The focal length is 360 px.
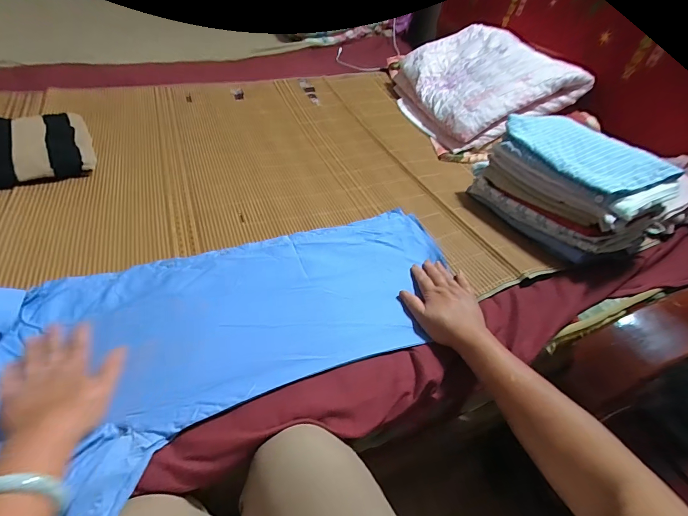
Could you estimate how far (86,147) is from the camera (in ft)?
2.525

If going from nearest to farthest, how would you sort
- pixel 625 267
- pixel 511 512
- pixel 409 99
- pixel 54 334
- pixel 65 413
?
1. pixel 65 413
2. pixel 54 334
3. pixel 625 267
4. pixel 511 512
5. pixel 409 99

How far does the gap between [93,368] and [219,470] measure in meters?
0.195

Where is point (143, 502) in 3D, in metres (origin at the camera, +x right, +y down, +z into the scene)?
(-0.192, 0.234, 0.343)

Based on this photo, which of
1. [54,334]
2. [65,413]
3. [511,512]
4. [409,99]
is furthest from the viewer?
[409,99]

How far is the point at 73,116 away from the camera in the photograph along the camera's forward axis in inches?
33.10

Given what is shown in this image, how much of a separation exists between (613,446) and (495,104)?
831 millimetres

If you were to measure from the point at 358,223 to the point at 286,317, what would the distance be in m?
0.244

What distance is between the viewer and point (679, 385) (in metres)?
0.549

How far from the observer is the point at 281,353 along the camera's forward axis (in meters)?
0.491

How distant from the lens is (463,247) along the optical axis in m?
0.668

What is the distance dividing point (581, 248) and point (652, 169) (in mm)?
178

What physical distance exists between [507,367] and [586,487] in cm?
13.9

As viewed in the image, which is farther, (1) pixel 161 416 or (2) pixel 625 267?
(2) pixel 625 267

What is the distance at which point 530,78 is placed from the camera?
0.928 meters

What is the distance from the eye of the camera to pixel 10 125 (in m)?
0.696

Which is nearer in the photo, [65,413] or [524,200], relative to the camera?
[65,413]

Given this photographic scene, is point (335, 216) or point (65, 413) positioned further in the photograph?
point (335, 216)

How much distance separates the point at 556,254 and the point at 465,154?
424 millimetres

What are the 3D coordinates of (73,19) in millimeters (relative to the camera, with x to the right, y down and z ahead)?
(-985, -870, 1306)

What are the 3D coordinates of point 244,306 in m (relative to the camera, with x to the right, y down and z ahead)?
(-0.149, 0.073, 0.539)

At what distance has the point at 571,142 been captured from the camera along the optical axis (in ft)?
2.185

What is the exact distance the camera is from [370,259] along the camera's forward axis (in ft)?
2.092
